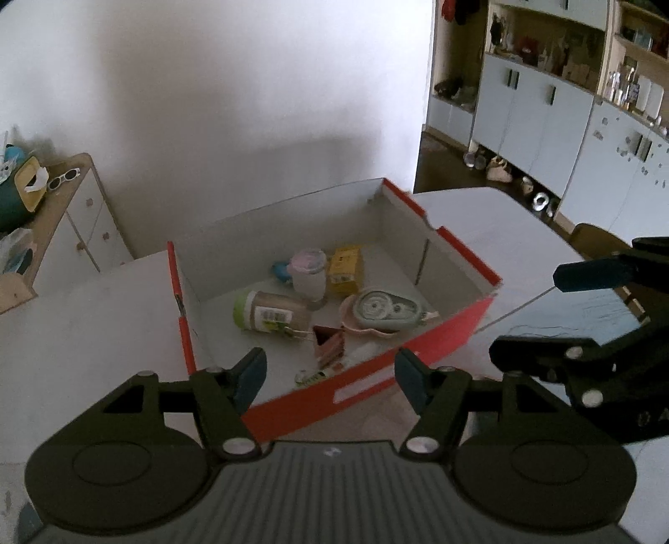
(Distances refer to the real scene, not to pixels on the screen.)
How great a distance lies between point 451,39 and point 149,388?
313.1 cm

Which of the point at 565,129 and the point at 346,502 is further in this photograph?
the point at 565,129

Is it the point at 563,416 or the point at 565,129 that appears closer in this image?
the point at 563,416

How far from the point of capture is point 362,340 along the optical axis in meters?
0.333

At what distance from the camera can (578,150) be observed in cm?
135.3

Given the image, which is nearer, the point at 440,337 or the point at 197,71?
the point at 440,337

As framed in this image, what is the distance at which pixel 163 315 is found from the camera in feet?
1.183

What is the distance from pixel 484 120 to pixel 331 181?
1660 mm

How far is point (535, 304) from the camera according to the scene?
365 mm

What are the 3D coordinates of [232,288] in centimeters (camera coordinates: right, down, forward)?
(-12.5, 1.4, 38.2)

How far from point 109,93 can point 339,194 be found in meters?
0.865

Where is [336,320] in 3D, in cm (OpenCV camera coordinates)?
(0.7, 4.9, 35.4)

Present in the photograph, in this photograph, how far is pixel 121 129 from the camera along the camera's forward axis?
74.0 centimetres

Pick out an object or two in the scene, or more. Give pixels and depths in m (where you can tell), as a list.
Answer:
- white table (96,301): 0.374 m
- brown jar (272,312): 0.314 m
- tape dispenser (387,310): 0.326 m
- yellow carton (345,270): 0.346 m
- red-and-white box (418,347)

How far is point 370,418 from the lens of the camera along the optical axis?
10.90 inches

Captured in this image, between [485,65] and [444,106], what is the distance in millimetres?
631

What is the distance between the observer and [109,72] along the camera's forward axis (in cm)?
59.7

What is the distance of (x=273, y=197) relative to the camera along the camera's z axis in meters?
1.153
